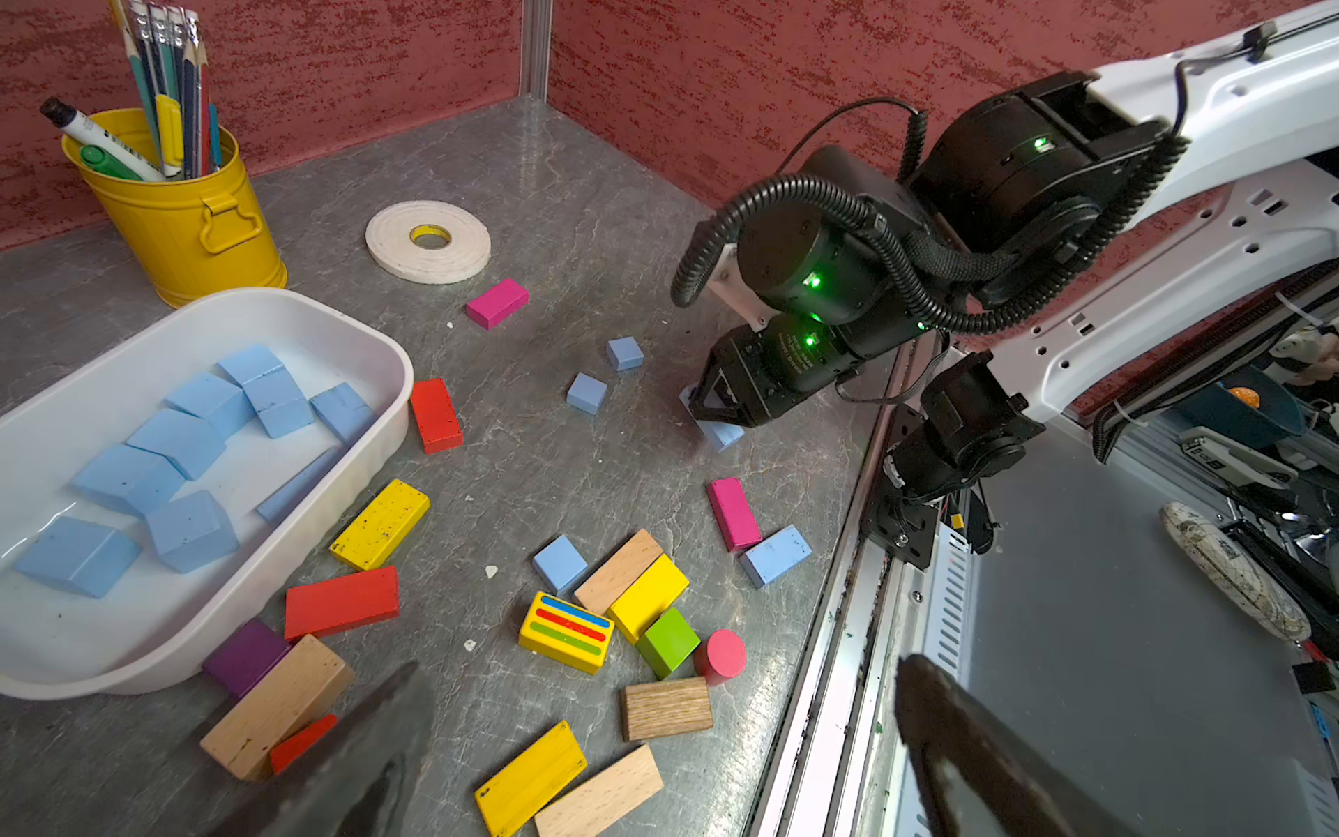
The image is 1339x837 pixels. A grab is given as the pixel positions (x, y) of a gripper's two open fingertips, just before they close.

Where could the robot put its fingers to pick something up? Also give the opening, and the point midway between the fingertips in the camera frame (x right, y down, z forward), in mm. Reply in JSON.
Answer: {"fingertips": [[471, 293], [538, 307]], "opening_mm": 69, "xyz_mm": [-169, -113, 502]}

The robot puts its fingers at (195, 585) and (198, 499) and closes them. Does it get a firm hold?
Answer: Yes

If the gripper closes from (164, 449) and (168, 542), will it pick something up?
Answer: No

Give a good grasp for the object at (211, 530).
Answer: [[159, 572], [252, 525]]

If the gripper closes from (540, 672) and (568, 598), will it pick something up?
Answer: Yes

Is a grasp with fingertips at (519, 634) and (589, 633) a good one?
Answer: No

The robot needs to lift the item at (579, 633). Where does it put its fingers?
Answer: [[550, 679], [579, 601]]

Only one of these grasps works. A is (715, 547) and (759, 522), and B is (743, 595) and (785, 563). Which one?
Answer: A

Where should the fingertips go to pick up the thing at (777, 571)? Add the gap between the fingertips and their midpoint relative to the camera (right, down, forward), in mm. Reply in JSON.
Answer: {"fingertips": [[720, 556], [759, 520]], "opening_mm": 55, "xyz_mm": [68, 103, 418]}

